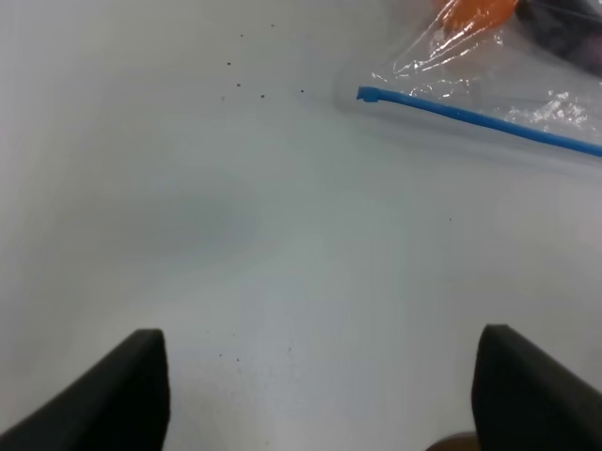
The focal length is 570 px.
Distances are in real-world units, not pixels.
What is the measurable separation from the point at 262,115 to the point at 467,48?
0.650 ft

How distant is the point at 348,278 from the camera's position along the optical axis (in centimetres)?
37.8

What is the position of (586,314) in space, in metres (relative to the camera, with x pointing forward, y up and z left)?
(0.369, -0.059, -0.183)

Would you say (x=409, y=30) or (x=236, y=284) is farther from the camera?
(x=409, y=30)

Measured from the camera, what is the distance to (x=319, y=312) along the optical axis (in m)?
0.36

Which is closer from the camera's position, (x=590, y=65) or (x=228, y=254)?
(x=228, y=254)

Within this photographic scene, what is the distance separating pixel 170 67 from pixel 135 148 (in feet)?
0.30

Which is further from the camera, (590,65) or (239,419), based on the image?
(590,65)

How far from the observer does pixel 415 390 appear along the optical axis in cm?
34.0

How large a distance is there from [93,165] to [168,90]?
0.09 meters

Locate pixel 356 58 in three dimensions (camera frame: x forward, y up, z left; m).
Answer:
(0.505, 0.144, -0.049)

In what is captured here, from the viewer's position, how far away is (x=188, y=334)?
0.35 meters

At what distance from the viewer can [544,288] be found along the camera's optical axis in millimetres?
378

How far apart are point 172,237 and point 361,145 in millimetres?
163

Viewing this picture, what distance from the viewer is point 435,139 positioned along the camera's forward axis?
45.3 centimetres

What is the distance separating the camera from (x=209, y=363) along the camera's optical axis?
0.34 m

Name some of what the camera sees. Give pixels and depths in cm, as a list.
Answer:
- bag (489,76): 49.7 cm

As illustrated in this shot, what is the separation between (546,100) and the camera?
18.86 inches
